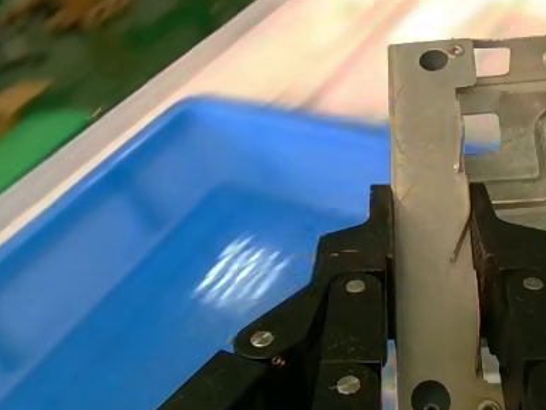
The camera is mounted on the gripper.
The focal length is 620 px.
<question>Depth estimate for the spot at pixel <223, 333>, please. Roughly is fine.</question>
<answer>0.39 meters.</answer>
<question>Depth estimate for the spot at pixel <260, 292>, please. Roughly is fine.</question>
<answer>0.41 meters.</answer>
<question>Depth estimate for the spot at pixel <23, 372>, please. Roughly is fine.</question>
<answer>0.42 meters.</answer>
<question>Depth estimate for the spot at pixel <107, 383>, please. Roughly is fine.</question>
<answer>0.40 meters.</answer>
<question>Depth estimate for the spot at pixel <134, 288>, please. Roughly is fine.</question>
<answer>0.45 meters.</answer>
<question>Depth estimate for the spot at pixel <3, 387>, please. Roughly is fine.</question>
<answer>0.42 meters.</answer>
